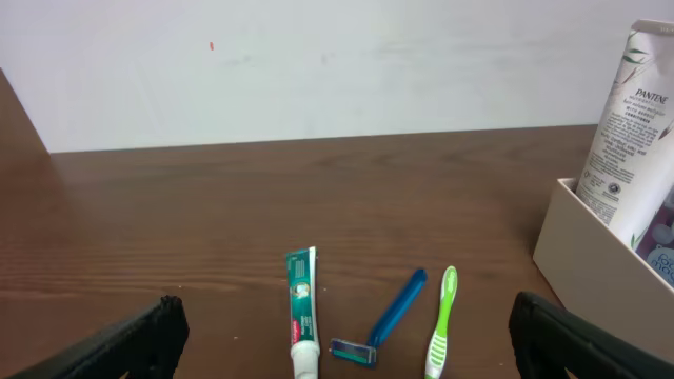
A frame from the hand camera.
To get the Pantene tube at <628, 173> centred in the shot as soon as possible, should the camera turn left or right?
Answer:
Right
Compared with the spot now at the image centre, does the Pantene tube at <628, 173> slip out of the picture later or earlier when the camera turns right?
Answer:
Later
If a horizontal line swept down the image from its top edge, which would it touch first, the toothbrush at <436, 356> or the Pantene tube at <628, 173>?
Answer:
The Pantene tube
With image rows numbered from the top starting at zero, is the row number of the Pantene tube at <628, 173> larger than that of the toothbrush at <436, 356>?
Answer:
No
